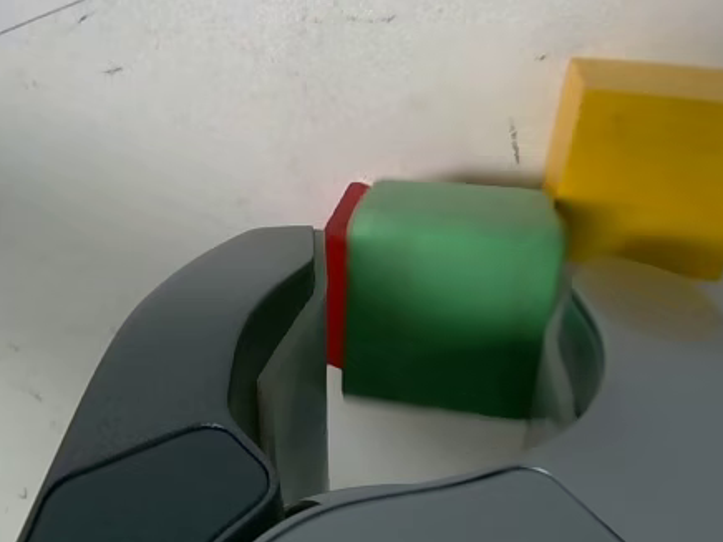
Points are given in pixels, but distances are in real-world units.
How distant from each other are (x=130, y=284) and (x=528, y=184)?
0.144m

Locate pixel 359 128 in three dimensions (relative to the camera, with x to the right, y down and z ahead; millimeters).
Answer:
(-1, -42, 194)

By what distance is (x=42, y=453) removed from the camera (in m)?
0.296

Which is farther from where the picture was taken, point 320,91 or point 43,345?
point 43,345

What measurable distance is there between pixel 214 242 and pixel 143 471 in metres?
0.158

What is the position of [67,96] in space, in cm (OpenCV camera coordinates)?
(-9.6, -5.7, 20.6)

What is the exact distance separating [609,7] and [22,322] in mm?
237

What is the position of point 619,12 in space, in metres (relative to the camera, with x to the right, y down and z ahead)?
(0.063, -0.063, 0.168)

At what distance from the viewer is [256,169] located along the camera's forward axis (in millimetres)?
206

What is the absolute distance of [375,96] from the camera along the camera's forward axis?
0.189 metres

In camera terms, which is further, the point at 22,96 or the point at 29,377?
the point at 29,377

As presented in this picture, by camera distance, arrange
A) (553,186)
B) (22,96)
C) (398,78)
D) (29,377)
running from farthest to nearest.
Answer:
(29,377)
(22,96)
(398,78)
(553,186)

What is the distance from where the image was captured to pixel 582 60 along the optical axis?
0.170 m

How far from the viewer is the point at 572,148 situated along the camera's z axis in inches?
5.79

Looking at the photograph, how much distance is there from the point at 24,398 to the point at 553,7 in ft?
0.856

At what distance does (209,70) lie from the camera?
19.3 cm

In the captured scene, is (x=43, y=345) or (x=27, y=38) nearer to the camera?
(x=27, y=38)

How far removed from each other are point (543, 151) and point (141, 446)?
0.485 ft

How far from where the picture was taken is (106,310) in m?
0.245

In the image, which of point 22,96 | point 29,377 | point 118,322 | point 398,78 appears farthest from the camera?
point 29,377

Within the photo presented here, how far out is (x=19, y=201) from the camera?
0.229m

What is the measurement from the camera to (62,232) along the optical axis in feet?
0.760

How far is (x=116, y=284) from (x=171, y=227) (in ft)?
0.121
